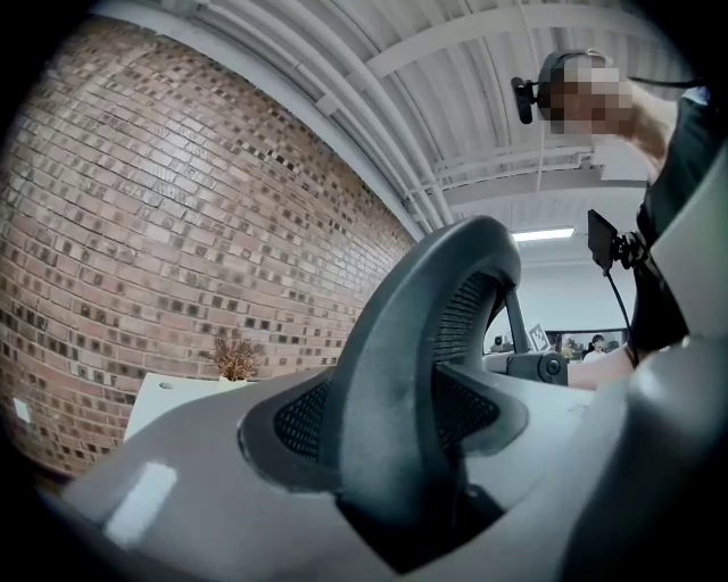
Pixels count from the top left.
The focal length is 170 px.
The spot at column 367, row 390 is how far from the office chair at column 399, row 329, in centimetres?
The distance is about 3.4 centimetres.
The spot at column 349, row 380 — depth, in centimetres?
That's 7.3 centimetres.
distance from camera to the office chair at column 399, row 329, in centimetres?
The camera is 8.3 centimetres from the office chair at column 399, row 329.
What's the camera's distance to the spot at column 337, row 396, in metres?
Approximately 0.074 metres.
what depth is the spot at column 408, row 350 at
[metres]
It's 0.085 metres away.
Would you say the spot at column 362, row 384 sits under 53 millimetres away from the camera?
No
